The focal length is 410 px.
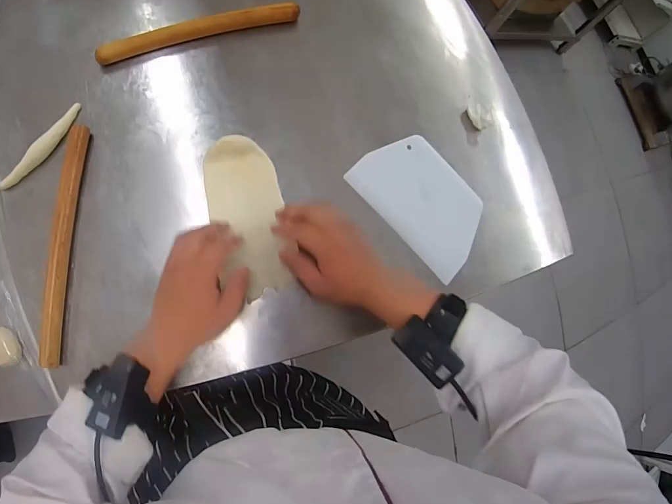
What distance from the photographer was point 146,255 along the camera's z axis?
0.431m

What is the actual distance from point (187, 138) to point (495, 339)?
0.418 meters

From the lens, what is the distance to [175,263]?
36.4 cm

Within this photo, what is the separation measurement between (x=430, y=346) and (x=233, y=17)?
0.470 m

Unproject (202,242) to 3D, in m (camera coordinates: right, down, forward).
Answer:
(-0.131, -0.010, 0.381)

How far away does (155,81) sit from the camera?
1.543ft

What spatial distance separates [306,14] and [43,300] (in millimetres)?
535

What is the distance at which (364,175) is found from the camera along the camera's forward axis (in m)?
0.504

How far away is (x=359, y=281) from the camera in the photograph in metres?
0.389

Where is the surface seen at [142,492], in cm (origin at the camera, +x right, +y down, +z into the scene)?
(-22.3, 29.8, 38.9)

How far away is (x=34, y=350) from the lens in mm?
381

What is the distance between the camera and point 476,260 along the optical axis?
535mm

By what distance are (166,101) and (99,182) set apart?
0.139 metres

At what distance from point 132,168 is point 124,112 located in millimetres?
83

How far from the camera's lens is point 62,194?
403mm

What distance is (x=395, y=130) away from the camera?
0.528 meters

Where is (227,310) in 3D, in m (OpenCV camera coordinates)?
(-0.102, 0.056, 0.370)

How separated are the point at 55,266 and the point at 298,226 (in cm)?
29.3
